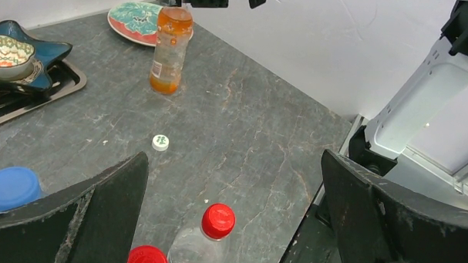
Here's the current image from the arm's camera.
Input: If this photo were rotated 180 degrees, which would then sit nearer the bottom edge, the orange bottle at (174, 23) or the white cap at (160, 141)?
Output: the orange bottle
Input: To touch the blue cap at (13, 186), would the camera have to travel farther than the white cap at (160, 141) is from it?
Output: no
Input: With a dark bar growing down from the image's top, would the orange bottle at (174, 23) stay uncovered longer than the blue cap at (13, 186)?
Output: no
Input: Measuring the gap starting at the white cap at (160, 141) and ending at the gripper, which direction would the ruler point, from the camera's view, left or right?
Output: right
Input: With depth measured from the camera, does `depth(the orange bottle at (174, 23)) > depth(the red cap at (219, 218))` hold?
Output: yes
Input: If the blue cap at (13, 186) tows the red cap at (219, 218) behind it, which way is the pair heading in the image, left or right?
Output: left
